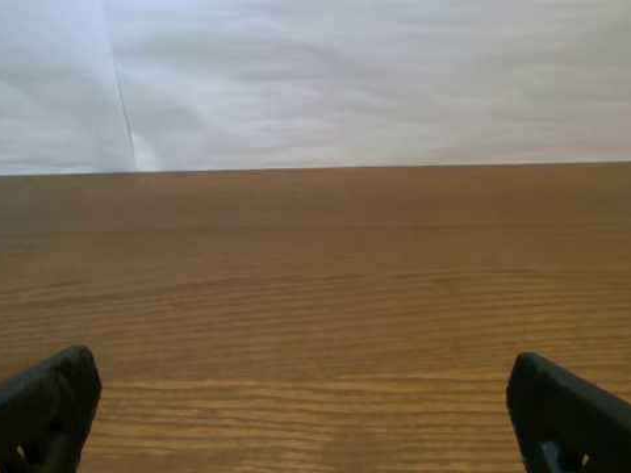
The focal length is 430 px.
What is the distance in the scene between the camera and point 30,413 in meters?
0.07

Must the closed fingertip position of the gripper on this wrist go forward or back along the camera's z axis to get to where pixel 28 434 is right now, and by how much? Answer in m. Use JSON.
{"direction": "back", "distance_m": 0.026}

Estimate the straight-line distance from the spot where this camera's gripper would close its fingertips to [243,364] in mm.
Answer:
239

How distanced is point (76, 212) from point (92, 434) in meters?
0.34

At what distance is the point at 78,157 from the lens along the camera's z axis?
0.61 metres

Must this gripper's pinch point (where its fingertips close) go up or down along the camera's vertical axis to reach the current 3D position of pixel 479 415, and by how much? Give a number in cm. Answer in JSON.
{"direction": "down", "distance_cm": 8.8}

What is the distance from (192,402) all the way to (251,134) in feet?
1.34

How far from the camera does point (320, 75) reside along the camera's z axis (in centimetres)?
57.1

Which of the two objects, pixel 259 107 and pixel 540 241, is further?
pixel 259 107

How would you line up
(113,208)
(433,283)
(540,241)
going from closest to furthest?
(433,283), (540,241), (113,208)

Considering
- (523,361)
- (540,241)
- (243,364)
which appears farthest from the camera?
(540,241)

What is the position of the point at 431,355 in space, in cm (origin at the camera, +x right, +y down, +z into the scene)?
(8.9, 9.2, 33.4)

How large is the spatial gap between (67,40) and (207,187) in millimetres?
250

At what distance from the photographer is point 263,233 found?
1.595ft

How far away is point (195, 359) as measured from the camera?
1.070ft

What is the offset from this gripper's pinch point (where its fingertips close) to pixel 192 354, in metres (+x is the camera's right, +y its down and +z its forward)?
(-0.093, 0.060, 0.232)

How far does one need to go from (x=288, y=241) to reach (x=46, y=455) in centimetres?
39.2

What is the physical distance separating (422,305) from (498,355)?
7.4 cm

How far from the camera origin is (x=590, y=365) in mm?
328

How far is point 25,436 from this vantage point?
7.2cm

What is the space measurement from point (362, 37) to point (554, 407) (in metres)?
0.55

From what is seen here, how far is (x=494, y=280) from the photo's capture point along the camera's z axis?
417 mm

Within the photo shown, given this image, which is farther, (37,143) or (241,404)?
(37,143)

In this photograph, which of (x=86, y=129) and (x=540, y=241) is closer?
(x=540, y=241)

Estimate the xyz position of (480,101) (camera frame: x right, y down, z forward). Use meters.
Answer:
(0.227, -0.186, 0.603)

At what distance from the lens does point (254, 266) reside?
432 millimetres

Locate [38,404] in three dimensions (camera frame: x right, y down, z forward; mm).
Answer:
(-50, 31, 76)
